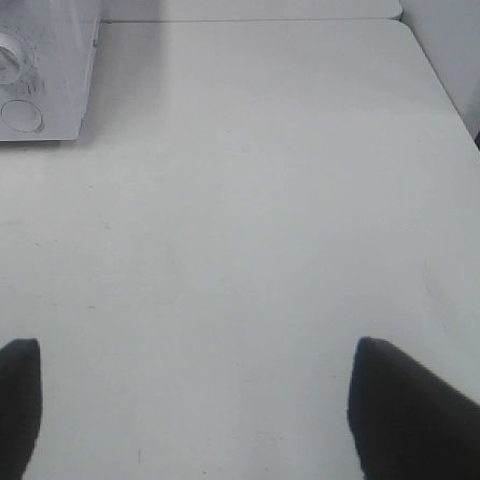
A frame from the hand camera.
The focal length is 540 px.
If the robot was trying to centre the knob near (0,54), did its aim overshoot to the left? -> no
Pushing it away from the image centre, which direction does the knob go: left or right? -> left
